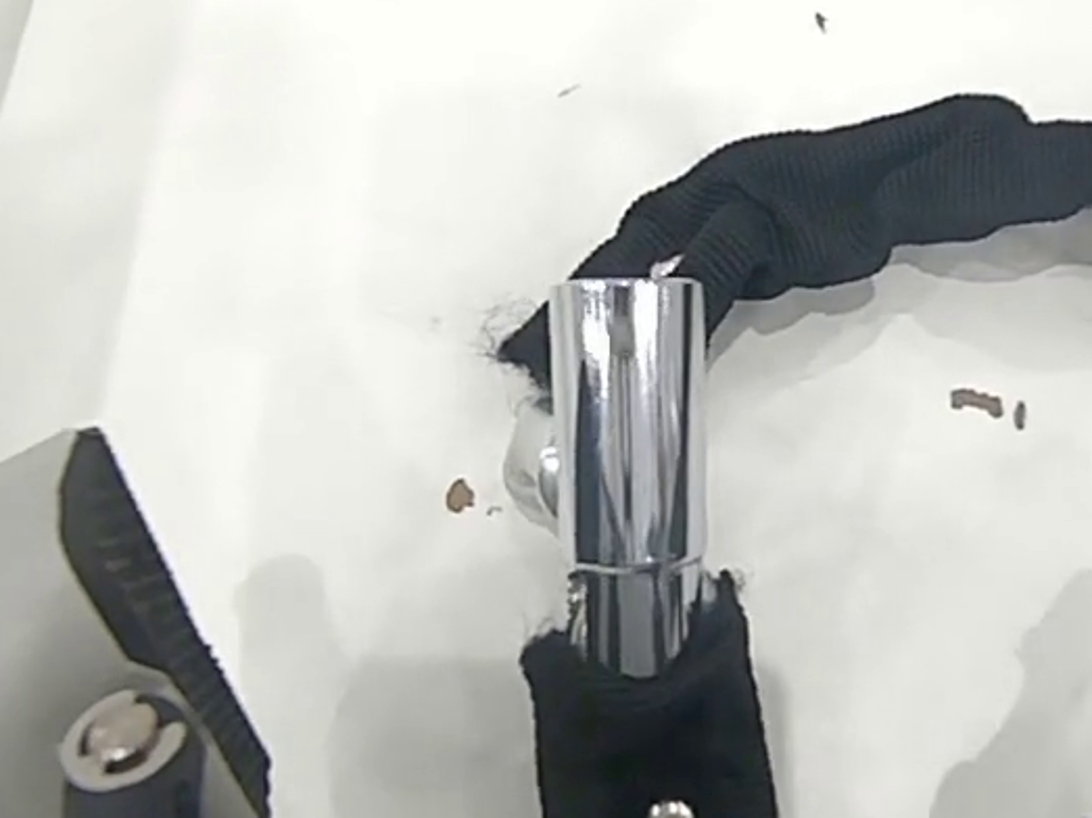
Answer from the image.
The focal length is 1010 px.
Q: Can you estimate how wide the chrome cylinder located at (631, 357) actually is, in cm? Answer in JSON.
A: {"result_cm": 1.8}
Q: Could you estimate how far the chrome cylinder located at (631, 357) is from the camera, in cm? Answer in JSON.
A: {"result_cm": 11.6}
